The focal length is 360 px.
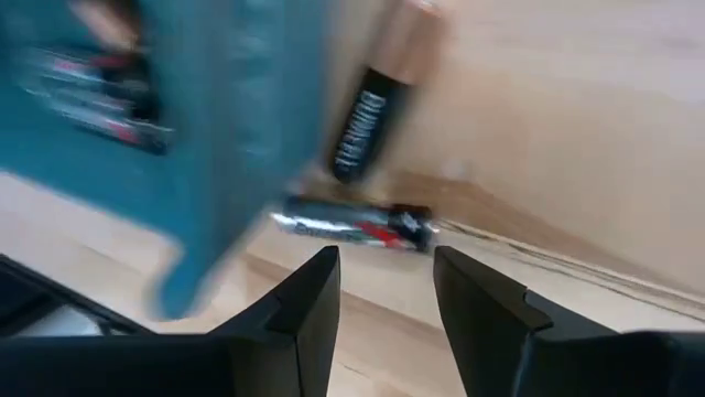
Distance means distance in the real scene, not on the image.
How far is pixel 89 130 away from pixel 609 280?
175 millimetres

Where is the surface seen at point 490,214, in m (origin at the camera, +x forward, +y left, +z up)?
(0.103, -0.039, -0.004)

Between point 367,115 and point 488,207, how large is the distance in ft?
0.14

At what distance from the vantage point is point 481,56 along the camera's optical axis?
0.282 feet

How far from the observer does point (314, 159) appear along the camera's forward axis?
115mm

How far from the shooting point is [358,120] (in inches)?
4.01

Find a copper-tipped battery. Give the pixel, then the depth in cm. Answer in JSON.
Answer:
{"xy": [380, 97], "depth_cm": 9.7}

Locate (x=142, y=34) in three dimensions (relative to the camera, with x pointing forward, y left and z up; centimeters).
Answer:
(11.1, 6.7, 5.2)

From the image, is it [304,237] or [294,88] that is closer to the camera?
[294,88]

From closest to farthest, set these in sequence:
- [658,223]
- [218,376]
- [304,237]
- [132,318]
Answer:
[218,376], [658,223], [304,237], [132,318]

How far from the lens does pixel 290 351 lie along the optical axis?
5.2 cm

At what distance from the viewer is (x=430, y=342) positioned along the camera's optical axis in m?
0.13

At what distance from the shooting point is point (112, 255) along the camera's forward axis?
0.665ft

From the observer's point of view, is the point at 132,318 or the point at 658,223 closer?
the point at 658,223

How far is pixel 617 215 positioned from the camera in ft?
0.29

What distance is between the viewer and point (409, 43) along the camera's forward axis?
0.297ft

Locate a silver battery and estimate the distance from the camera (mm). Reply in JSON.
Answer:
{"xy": [355, 224], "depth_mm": 115}

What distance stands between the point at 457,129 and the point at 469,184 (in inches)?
0.64
